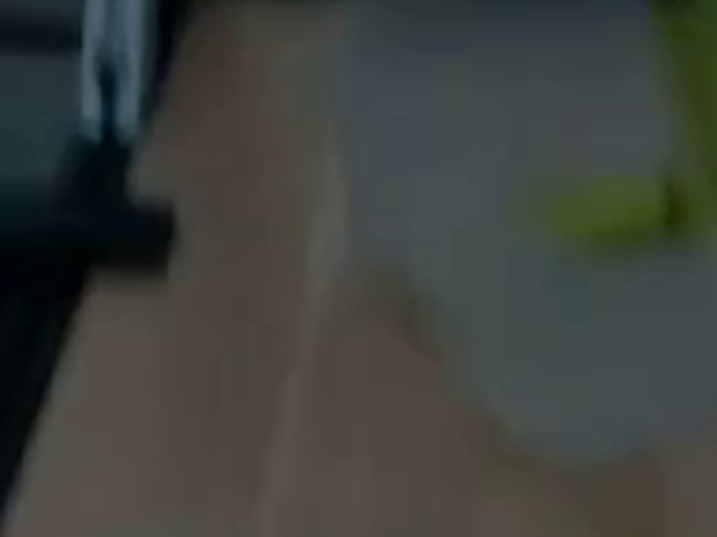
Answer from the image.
Q: Depth-wise, which is further back, the point at 158,449 or the point at 550,87?
[a] the point at 550,87 [b] the point at 158,449
A: [a]
Q: Judging from the image, how far is the point at 550,87 from the point at 296,400?
[a] 36.1 cm [b] 16.9 cm
A: [b]
Q: How far is the point at 278,479 from me, looking through this camera?
[a] 2.6 cm [b] 12.7 cm [c] 27.8 cm [d] 5.8 cm
A: [c]
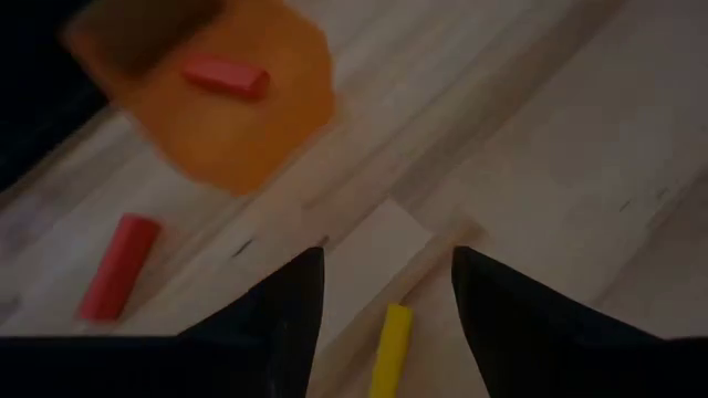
Q: Depth-wise, which is further back, the point at 167,211 or the point at 617,166?
[a] the point at 167,211 [b] the point at 617,166
A: [a]
Q: Judging from the image, how far is the point at 89,282 from the point at 167,211?
[a] 11.2 cm [b] 7.8 cm [c] 15.9 cm
A: [b]
Q: How far is the point at 106,344 from me, looking through this camera?
[a] 2.1 cm [b] 3.5 cm
A: [b]
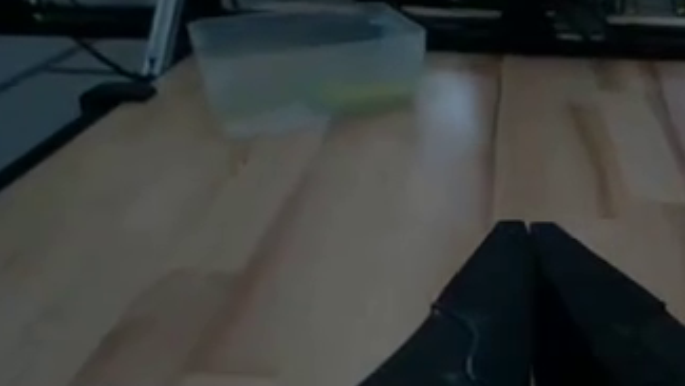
Q: Depth-wise, which is further back, the point at 228,264 or the point at 485,279?
[a] the point at 485,279 [b] the point at 228,264
A: [b]
Q: Judging from the image, how far is the point at 485,279 from the point at 272,123?
[a] 49.3 cm [b] 25.4 cm
A: [a]
Q: How far is the point at 652,287 from me, looking through this camera?
[a] 36.1 cm [b] 17.1 cm [c] 24.9 cm
A: [a]
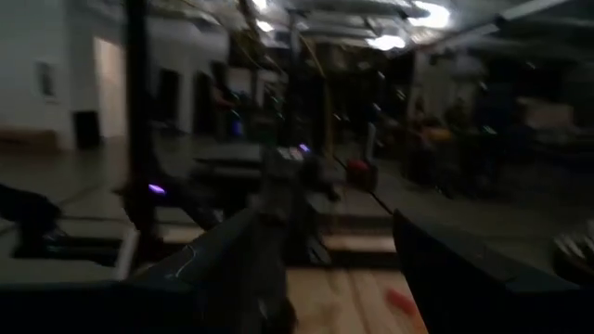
Q: Depth-wise, which is further back, the point at 514,165 or the point at 254,191?
[a] the point at 514,165 [b] the point at 254,191
A: [a]
Q: Judging from the image, how far is the point at 514,165 from the point at 424,151?
[a] 123.7 cm [b] 27.1 cm [c] 57.9 cm
A: [a]
Q: How far is the point at 20,261 from me, looking through this camera?
[a] 31.8 cm [b] 66.5 cm [c] 15.3 cm
A: [b]
